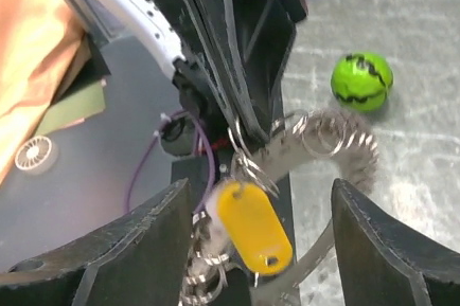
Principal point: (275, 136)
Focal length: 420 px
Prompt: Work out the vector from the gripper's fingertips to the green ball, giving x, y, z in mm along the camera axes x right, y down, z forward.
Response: (117, -91, 382)

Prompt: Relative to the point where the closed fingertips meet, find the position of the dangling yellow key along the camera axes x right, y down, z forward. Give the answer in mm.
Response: (-11, 11, 30)

